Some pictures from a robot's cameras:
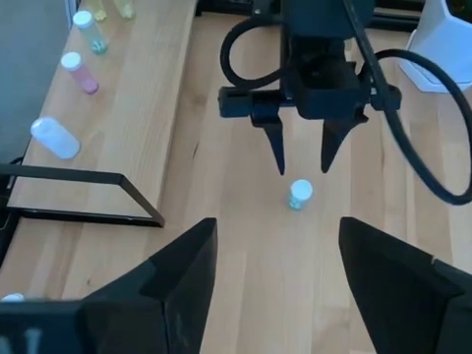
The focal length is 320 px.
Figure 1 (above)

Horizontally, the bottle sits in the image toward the left.
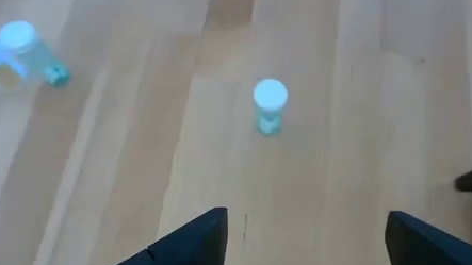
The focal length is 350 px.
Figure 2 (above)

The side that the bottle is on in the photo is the left.
